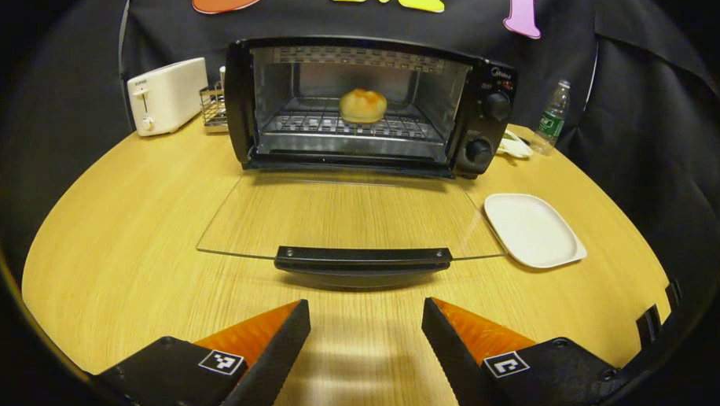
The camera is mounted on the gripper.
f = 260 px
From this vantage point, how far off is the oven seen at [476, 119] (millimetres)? 245 mm
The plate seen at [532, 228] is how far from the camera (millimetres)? 250 mm
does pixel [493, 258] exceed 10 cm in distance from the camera yes
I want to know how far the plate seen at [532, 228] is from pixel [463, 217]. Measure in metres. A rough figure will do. 0.09 m
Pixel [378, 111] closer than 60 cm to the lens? yes
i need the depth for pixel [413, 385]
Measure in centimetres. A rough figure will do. 13 cm
